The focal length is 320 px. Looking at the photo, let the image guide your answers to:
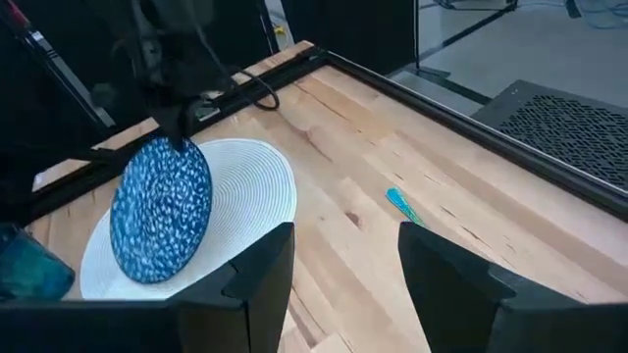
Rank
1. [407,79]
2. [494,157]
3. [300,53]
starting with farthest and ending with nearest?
1. [407,79]
2. [300,53]
3. [494,157]

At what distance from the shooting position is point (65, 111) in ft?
4.024

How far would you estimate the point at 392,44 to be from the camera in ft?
6.058

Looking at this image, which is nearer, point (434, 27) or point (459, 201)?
point (459, 201)

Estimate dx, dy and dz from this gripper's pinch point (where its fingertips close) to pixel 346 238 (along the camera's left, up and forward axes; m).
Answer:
(-0.031, -0.061, 0.311)

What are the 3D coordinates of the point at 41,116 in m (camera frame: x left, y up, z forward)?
(1.040, 0.236, 1.194)

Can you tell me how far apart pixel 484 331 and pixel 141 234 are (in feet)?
1.583

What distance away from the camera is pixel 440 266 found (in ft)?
0.253

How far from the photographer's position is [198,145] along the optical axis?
66.5 cm

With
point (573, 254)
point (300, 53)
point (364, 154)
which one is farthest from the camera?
point (300, 53)

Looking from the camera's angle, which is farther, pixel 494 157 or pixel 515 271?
pixel 494 157

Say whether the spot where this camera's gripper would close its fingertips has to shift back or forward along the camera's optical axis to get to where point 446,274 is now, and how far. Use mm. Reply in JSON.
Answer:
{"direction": "back", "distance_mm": 35}

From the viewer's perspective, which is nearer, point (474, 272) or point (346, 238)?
point (474, 272)

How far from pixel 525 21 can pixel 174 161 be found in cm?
254.2

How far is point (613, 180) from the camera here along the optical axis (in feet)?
1.770

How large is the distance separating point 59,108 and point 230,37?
29.05 inches

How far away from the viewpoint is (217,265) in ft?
1.428

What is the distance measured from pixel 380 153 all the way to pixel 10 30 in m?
1.302

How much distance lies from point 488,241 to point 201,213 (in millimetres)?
362

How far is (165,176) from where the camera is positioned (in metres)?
0.461

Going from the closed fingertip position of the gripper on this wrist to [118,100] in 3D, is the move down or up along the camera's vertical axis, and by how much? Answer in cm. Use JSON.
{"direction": "up", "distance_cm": 10.8}

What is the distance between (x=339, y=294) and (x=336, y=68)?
1.809 feet

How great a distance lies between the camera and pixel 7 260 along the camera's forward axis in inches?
16.13

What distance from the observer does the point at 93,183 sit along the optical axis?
64.8 centimetres

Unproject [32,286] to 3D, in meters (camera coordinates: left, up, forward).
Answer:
(0.393, -0.151, 0.438)

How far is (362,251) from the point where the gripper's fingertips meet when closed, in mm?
306

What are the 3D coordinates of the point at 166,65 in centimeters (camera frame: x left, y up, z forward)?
(18.8, 14.3, 39.9)
